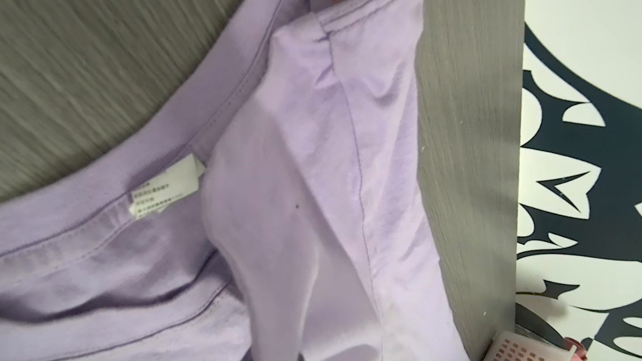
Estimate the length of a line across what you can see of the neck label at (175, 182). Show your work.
True size ≈ 3.3 cm
Edges: (128, 213), (204, 164)
Apparent size = √((204 − 128)² + (213 − 164)²) = 90 px
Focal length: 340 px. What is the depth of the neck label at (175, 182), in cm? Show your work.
Depth = focal length × true size ÷ apparent size = 340 × 3.3 ÷ 90 = 12.5 cm
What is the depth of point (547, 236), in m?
0.55
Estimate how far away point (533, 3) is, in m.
0.32
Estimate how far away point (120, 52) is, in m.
0.11
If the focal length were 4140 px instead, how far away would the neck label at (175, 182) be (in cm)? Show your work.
Depth = focal length × true size ÷ apparent size = 4140 × 3.3 ÷ 90 = 151.8 cm
